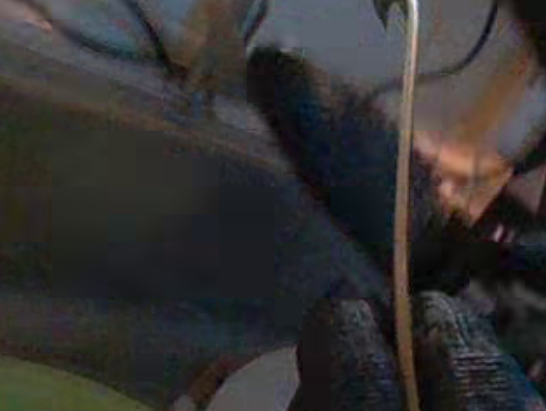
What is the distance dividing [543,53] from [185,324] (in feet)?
1.550

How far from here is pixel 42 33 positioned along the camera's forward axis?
0.450 meters

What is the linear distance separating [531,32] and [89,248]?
0.410 metres

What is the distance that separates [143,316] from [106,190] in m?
0.107

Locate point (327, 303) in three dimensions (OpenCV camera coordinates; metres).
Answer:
(0.007, 0.013, 0.089)

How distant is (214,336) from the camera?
21.49 inches

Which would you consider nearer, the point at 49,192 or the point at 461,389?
the point at 461,389

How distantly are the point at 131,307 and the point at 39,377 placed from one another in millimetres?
94

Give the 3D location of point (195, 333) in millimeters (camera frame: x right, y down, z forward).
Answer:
(-59, 99, 538)

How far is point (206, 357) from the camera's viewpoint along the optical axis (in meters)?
0.527

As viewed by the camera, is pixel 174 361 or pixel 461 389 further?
pixel 174 361

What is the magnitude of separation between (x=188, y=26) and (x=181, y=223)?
0.467ft

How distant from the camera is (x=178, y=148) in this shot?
467 mm

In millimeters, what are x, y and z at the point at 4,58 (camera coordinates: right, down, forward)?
(-144, -78, 398)

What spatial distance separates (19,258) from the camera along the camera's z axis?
17.22 inches

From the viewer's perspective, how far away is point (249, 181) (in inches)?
20.13

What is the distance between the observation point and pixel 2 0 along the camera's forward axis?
44.2 cm

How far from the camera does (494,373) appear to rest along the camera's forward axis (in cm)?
7.0

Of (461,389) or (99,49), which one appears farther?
(99,49)

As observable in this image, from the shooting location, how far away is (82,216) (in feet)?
1.484

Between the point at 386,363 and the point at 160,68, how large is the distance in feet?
1.517
